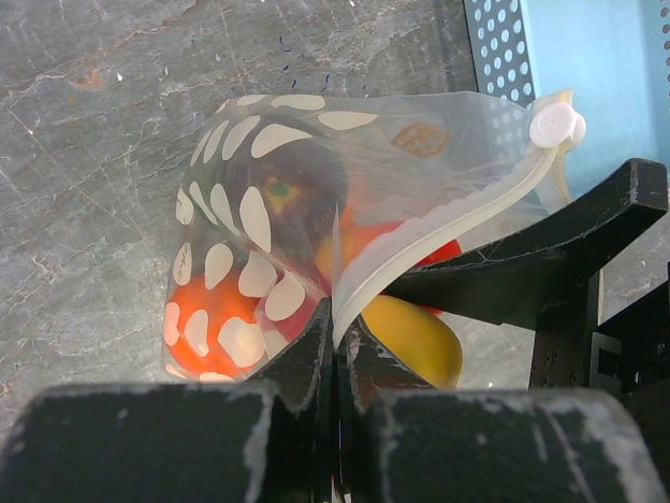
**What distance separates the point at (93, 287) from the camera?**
31.4 cm

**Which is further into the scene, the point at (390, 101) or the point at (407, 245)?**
The point at (390, 101)

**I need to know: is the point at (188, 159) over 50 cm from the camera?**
No

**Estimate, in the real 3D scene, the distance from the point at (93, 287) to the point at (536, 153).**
30.8 cm

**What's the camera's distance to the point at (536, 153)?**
14.6 cm

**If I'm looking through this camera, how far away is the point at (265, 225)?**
19.4 cm

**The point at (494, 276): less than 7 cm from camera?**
No

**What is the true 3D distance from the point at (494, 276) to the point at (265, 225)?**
10.2 cm

